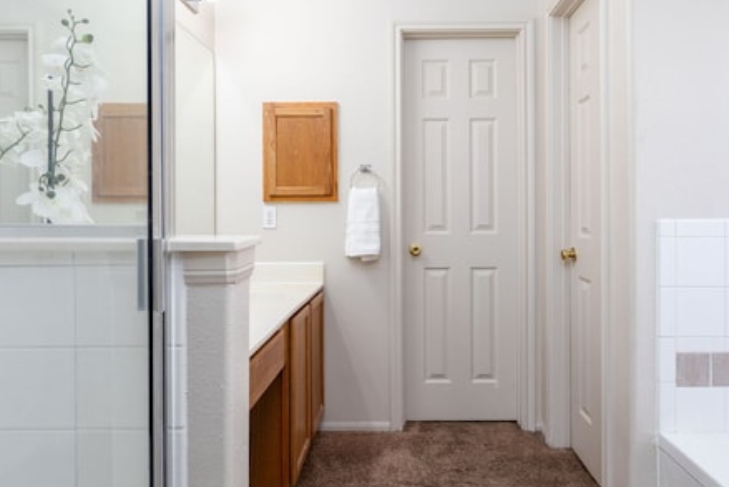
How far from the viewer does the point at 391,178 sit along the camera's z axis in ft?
9.29

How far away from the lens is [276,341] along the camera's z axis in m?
1.93

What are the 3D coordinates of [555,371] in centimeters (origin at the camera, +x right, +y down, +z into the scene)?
(91, 60, 265)

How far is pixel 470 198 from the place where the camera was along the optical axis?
115 inches

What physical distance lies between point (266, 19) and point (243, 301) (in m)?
2.05

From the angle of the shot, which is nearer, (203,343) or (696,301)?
(203,343)

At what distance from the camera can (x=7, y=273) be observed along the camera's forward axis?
100 centimetres

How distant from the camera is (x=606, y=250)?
6.11 ft

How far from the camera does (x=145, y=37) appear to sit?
1.06m

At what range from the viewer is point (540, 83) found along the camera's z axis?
2702 millimetres

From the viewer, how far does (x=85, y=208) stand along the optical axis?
1.04 metres

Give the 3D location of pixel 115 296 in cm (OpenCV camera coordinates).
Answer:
(-44, 9, 106)

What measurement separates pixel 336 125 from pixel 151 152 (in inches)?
71.7

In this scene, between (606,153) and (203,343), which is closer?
(203,343)

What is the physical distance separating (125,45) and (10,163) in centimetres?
28

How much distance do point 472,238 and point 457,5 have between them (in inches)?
46.5

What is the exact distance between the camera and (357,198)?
9.12 feet

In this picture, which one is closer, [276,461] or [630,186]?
[630,186]

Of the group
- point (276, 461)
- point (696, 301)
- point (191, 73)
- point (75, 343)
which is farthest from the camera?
point (191, 73)

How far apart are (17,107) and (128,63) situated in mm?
196

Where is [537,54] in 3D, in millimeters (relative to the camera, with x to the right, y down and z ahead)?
(862, -945, 2726)

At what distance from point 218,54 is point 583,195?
1897 mm

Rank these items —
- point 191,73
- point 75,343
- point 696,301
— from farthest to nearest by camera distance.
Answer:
point 191,73
point 696,301
point 75,343
